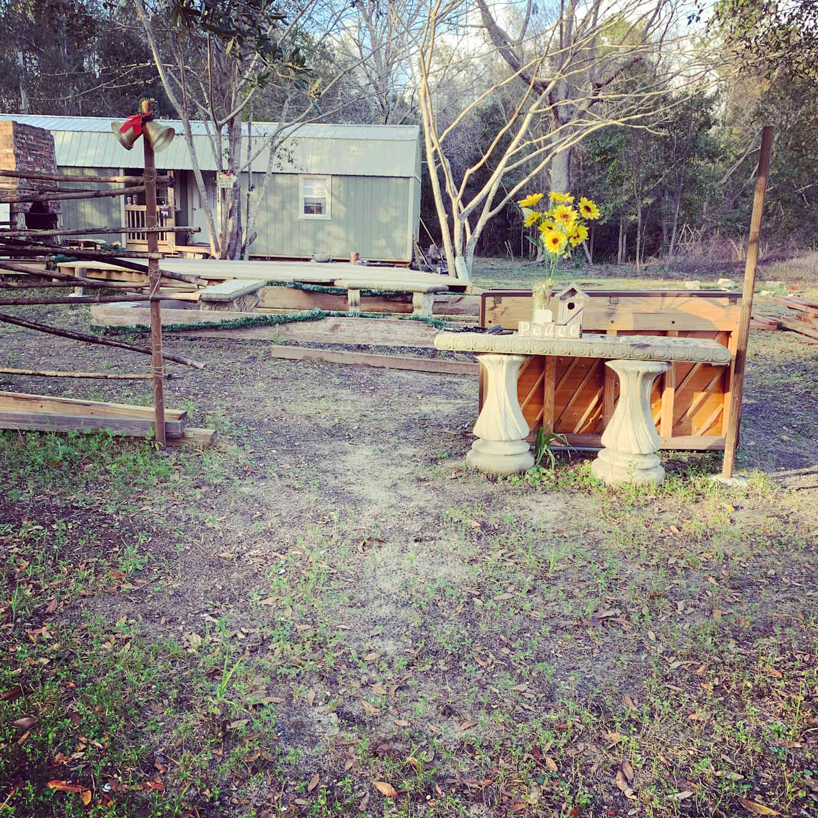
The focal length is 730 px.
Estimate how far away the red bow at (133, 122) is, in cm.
432.8
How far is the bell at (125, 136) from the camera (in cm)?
439.1
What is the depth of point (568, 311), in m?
4.719
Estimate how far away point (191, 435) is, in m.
5.004
